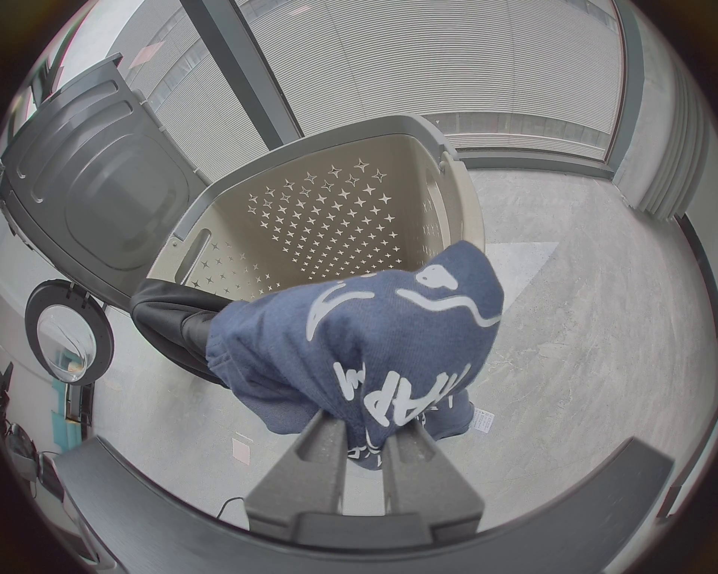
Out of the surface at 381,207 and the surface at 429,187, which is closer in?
The surface at 429,187 is closer to the camera.
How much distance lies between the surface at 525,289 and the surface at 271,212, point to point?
My estimate is 0.571 metres.
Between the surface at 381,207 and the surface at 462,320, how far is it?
That's roughly 0.275 metres.
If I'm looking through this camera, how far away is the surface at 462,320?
About 0.053 metres from the camera.
